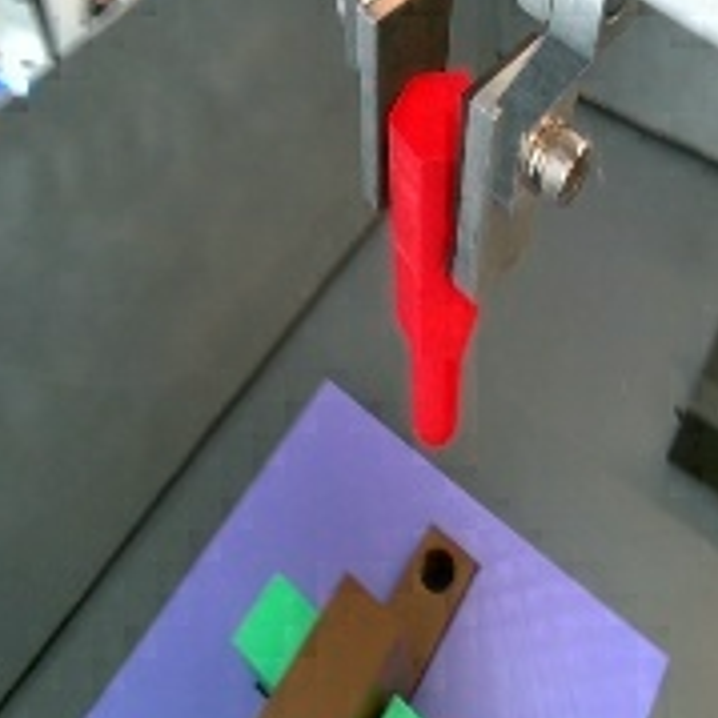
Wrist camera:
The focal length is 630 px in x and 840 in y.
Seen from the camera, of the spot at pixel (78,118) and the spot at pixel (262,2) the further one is the spot at pixel (262,2).
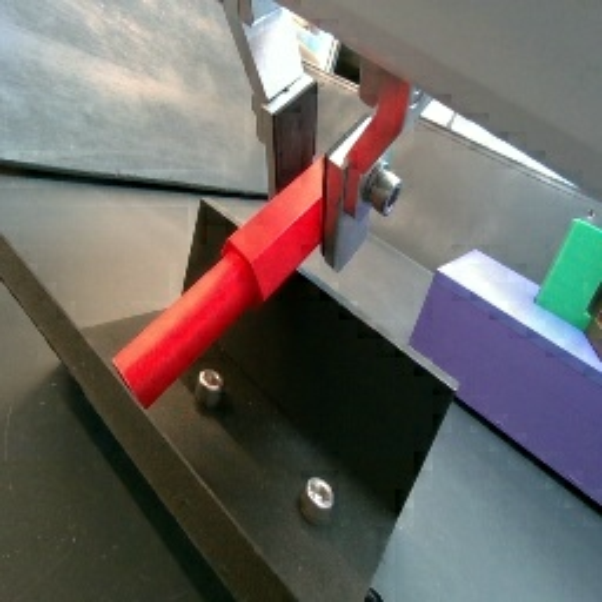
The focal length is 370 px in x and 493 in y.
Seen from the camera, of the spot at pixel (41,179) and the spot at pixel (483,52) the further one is the spot at pixel (41,179).
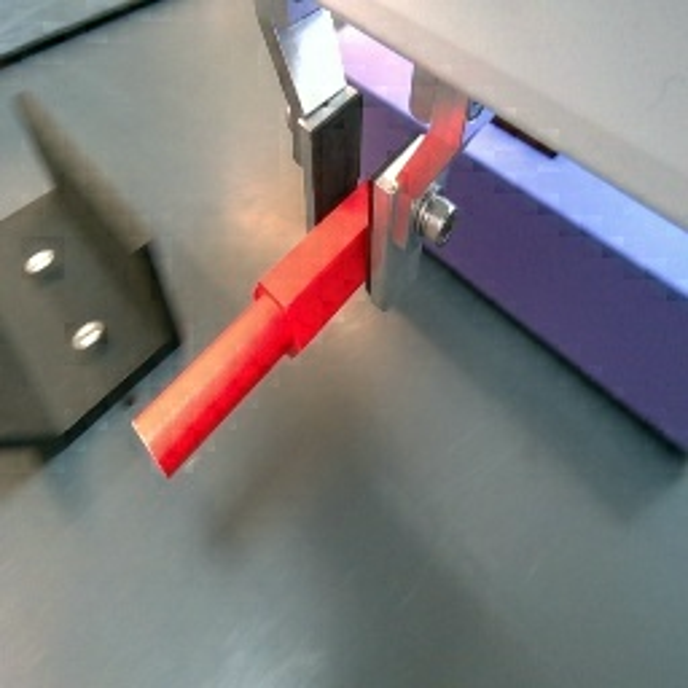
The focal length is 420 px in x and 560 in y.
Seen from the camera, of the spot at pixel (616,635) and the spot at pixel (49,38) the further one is the spot at pixel (49,38).
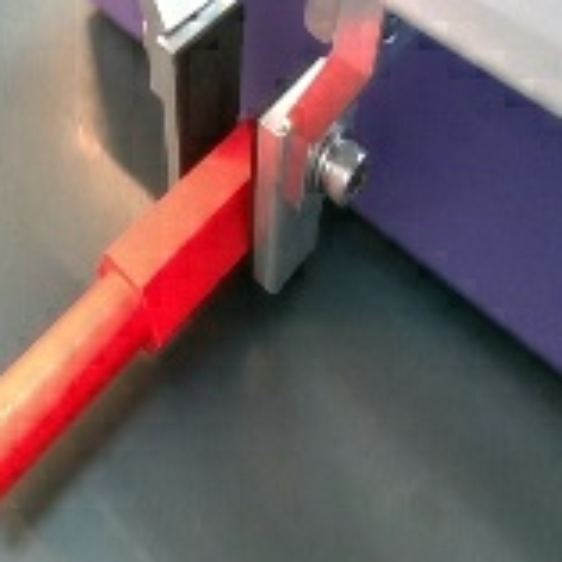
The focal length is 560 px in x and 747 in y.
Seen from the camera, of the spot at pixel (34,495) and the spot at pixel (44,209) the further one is the spot at pixel (44,209).
